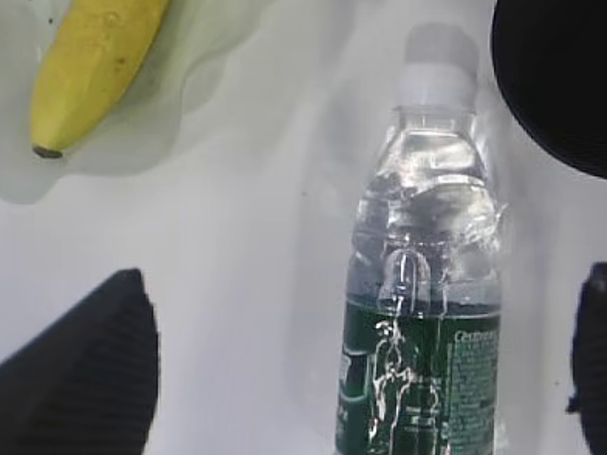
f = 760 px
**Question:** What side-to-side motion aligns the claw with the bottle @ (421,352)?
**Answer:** Maybe 24 millimetres to the right.

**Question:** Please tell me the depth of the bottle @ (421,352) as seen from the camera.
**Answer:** The camera is 270 millimetres from the bottle @ (421,352).

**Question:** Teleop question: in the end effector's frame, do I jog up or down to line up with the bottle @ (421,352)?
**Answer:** In the gripper's own frame, pointing straight at the bottle @ (421,352) requires the gripper to move down.

